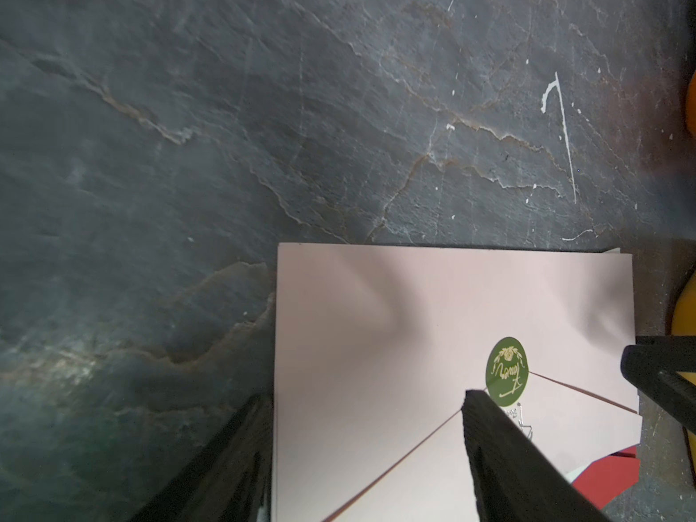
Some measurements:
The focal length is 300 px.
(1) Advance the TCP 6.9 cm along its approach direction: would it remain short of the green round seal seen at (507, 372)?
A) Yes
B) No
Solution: B
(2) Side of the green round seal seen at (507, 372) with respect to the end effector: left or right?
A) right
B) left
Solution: A
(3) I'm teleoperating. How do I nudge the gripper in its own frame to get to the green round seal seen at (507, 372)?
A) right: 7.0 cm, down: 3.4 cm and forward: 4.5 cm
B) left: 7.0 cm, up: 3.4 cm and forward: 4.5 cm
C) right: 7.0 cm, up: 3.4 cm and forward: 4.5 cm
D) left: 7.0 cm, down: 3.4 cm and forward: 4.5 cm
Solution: A
